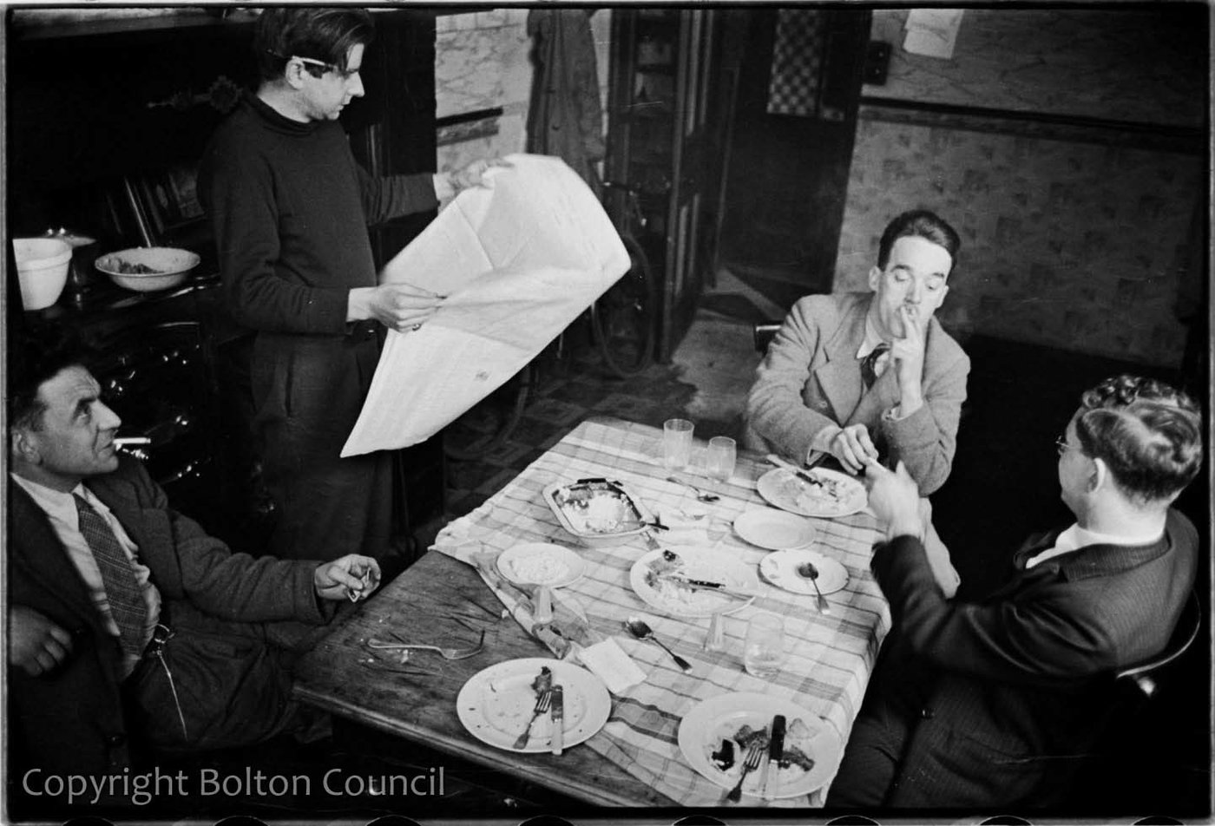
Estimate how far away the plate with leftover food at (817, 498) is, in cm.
221.5
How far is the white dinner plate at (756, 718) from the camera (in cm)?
172.6
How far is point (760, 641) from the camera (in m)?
1.83
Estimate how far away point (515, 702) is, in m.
1.77
